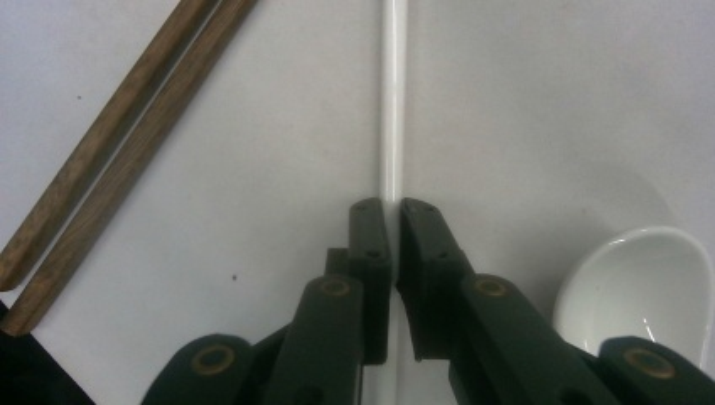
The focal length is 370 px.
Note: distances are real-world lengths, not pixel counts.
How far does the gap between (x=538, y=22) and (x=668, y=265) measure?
0.262 ft

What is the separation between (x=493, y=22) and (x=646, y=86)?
0.047 meters

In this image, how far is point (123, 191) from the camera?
0.107 metres

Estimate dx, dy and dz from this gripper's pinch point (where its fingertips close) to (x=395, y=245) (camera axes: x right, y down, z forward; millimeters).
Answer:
(1, 4, -20)

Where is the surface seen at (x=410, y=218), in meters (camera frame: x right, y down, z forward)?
(0.012, 0.004, 0.083)

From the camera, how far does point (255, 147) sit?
0.349ft

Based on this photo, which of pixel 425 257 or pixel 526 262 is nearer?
pixel 425 257

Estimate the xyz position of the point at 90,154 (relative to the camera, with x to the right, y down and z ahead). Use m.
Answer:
(-0.077, -0.014, 0.105)

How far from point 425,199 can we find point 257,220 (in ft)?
0.163

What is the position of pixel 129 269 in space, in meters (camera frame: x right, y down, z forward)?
(-0.068, 0.020, 0.109)

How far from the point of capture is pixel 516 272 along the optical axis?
10.7 centimetres

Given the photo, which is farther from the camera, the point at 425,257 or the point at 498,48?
the point at 498,48

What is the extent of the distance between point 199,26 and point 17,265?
8.8 centimetres

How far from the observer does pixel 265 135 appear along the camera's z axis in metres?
0.106

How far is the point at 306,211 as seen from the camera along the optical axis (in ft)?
0.352

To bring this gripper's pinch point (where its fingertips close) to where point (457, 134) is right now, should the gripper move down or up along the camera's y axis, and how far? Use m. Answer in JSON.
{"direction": "up", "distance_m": 0.026}

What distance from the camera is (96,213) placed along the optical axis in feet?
0.346

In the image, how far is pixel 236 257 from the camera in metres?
0.109

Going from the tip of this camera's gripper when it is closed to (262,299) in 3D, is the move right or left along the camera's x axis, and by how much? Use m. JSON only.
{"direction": "left", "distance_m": 0.037}

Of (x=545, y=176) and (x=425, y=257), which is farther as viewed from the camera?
(x=545, y=176)

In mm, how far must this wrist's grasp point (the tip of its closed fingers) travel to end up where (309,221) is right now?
23

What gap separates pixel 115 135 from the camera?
0.345 feet

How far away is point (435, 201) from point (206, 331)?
7.9 centimetres

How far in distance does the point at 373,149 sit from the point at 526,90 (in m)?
0.047

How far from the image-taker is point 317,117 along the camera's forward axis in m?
0.106
